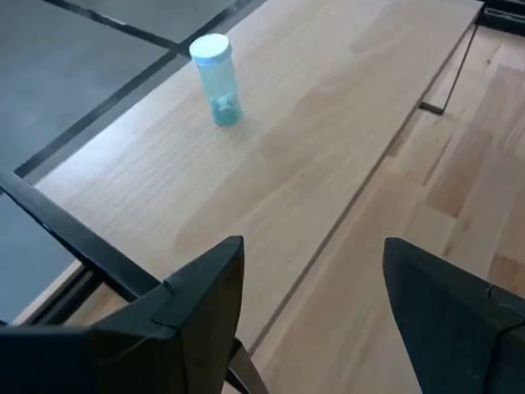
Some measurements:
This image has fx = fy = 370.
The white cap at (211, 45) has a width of 26 mm.
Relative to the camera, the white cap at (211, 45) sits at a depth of 241 mm.
